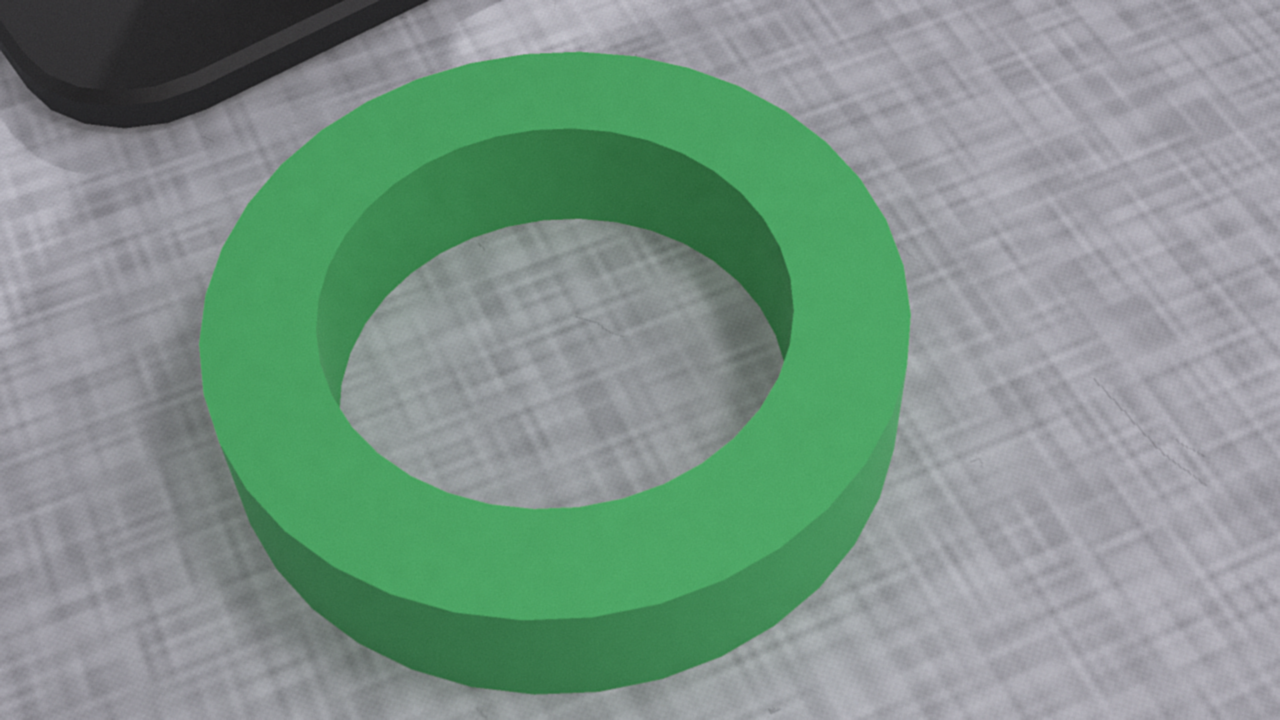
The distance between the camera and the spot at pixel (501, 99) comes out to 32 cm.
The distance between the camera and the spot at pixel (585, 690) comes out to 28 cm.
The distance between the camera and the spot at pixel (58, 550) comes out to 30 cm.
